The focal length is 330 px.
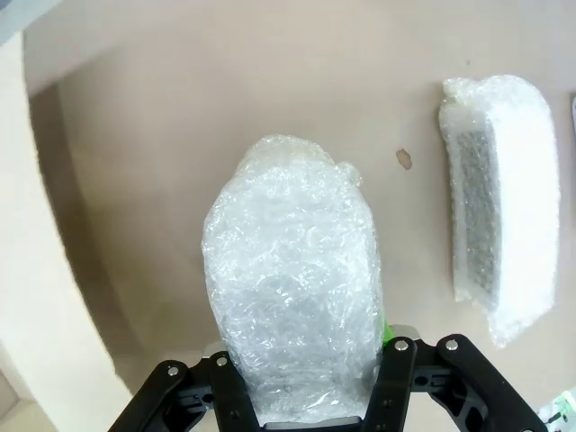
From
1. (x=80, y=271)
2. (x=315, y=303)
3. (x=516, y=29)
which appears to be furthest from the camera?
(x=80, y=271)

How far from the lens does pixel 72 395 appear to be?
16.6 cm

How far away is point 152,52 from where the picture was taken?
219mm

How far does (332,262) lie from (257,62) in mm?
181

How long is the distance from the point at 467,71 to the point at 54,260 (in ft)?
1.00

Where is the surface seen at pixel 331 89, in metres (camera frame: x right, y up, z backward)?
(0.032, 0.093, -0.220)

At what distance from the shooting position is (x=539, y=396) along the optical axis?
10.73 inches

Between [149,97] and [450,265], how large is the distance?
276mm

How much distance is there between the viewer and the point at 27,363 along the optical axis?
0.542ft

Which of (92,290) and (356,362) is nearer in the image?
(356,362)

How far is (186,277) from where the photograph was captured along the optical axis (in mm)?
259

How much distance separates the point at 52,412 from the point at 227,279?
9.03 inches

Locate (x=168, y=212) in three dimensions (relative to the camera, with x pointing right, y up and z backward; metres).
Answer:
(-0.093, 0.006, -0.247)

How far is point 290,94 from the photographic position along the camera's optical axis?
222 mm

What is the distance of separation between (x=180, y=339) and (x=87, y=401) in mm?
115

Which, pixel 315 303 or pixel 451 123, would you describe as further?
pixel 451 123

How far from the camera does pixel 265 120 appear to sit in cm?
22.7

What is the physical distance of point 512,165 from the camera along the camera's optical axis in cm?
15.0

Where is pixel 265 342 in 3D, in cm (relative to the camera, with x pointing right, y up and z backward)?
(-0.6, -3.8, -9.7)

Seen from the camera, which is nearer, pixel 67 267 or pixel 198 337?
pixel 67 267

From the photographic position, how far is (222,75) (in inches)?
8.70

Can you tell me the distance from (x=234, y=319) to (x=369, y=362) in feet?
0.15

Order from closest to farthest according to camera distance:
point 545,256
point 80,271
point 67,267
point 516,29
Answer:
1. point 67,267
2. point 545,256
3. point 516,29
4. point 80,271
